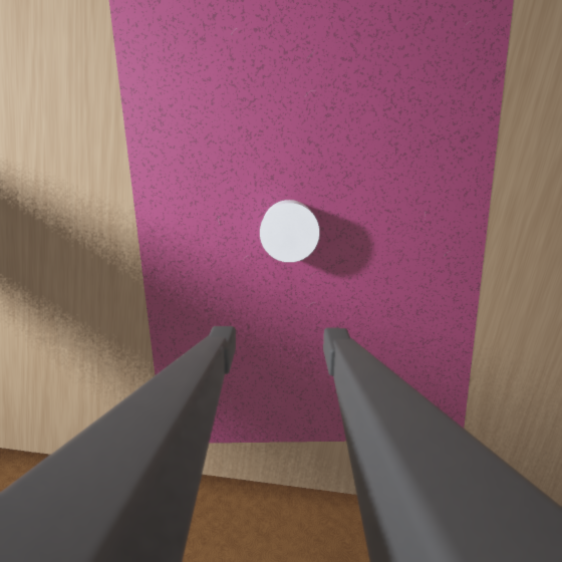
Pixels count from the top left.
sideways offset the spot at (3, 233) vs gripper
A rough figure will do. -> left: 21 cm
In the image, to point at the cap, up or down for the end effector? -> up
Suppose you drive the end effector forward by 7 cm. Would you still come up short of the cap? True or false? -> true
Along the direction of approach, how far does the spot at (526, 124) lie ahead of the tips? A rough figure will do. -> 18 cm
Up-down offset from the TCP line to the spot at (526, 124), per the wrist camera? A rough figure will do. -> up: 9 cm
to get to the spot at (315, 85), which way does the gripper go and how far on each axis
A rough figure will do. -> right: 2 cm, up: 11 cm, forward: 18 cm
